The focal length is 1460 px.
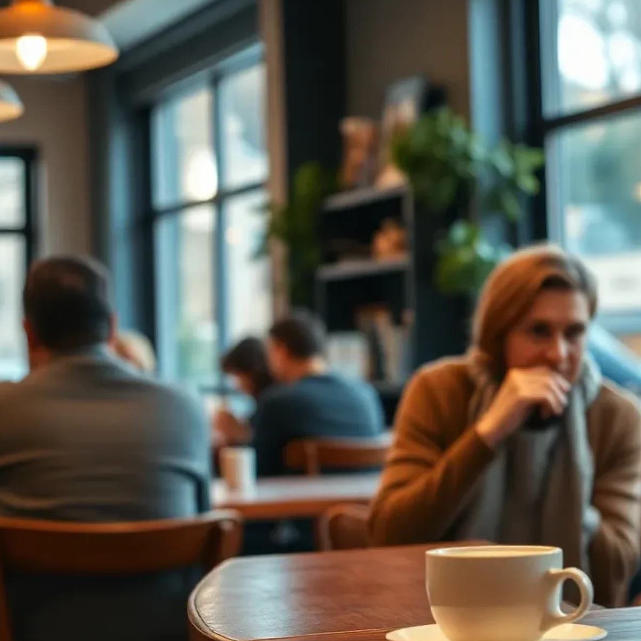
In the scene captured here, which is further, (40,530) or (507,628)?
(40,530)

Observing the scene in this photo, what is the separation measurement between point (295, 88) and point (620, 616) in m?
6.29

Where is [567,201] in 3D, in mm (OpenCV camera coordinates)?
(1068, -514, 6286)

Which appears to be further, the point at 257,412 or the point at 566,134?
the point at 566,134

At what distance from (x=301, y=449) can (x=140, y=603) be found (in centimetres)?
217

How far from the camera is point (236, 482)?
151 inches

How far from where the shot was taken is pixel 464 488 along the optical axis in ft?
8.29

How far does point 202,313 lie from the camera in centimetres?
987

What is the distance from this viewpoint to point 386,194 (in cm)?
647

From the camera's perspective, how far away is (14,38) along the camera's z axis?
3.51 meters

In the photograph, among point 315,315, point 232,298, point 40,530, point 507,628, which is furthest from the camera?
point 232,298

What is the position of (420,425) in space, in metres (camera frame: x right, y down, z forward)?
(0.19, 0.19, 2.69)

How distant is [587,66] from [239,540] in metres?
3.87

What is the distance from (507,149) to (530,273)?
3.49 meters

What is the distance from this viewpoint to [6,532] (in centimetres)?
244

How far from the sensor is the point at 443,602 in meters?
1.15

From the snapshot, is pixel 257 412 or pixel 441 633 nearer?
pixel 441 633

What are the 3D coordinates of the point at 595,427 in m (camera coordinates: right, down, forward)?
(0.52, 0.20, 2.75)

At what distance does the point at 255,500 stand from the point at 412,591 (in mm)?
1907

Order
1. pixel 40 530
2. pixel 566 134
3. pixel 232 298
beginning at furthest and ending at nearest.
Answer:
1. pixel 232 298
2. pixel 566 134
3. pixel 40 530

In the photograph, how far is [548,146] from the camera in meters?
6.33

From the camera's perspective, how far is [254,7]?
8395 millimetres

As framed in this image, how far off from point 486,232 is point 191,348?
415 centimetres
